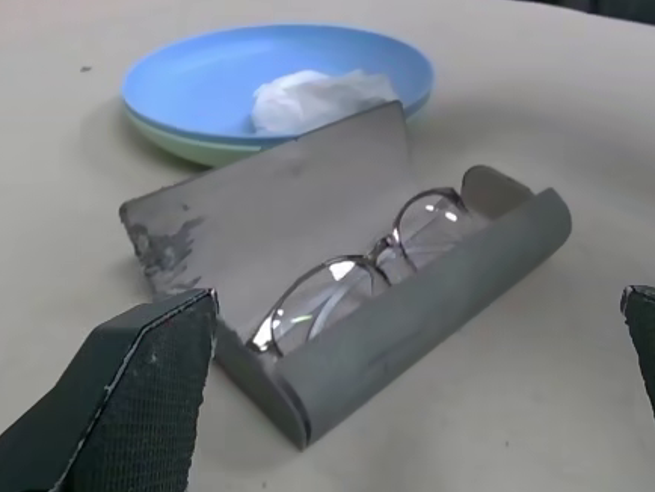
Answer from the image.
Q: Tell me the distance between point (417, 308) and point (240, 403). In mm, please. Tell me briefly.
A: My estimate is 68 mm.
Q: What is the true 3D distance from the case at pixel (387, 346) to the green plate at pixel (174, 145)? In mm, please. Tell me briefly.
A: Straight line: 185 mm.
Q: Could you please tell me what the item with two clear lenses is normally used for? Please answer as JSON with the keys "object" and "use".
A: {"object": "eyeglasses", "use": "helping the wearer see more clearly"}
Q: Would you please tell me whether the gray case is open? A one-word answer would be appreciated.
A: Yes
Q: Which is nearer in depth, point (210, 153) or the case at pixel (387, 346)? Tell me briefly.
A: It's the case at pixel (387, 346).
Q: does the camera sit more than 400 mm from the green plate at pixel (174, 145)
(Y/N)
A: N
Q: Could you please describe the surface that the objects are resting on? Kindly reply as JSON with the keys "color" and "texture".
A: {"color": "off-white", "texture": "smooth"}
